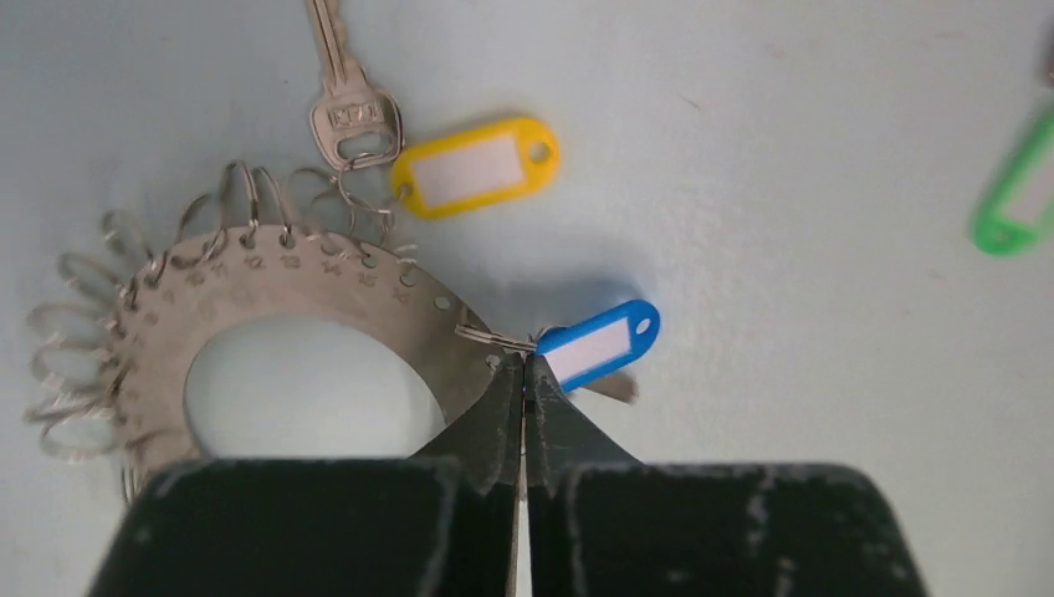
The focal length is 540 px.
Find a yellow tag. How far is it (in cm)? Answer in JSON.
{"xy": [477, 168], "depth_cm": 15.7}
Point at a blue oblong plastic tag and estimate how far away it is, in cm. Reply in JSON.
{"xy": [587, 348], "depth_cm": 16.5}
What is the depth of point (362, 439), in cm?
19.0
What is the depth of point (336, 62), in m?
0.145
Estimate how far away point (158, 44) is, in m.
0.141
